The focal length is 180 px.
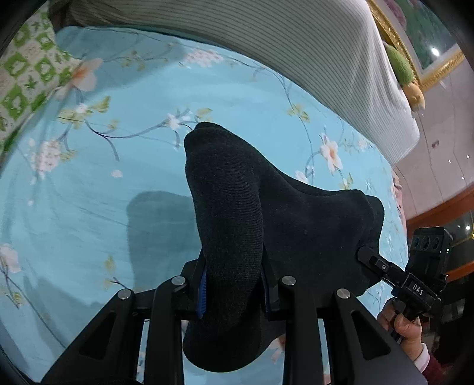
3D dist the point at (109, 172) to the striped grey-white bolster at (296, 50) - 0.47 meters
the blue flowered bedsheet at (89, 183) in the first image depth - 0.16 meters
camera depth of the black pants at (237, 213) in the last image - 0.09 meters
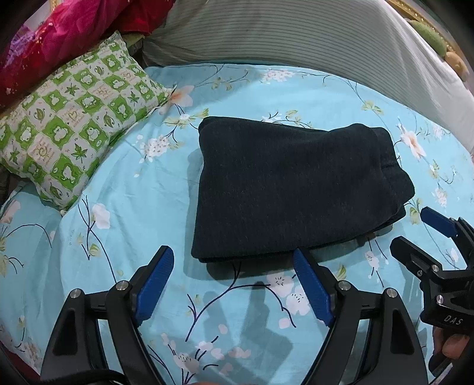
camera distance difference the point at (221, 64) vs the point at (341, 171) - 0.24 meters
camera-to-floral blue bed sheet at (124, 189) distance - 0.22 meters
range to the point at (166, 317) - 0.14 meters
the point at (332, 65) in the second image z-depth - 0.35 meters
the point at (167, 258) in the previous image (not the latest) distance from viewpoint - 0.19 meters
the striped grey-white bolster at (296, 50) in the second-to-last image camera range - 0.32 meters
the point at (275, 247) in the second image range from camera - 0.14 meters
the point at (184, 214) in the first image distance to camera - 0.21 meters
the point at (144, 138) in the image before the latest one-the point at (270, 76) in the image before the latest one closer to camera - the point at (144, 138) in the image before the latest one
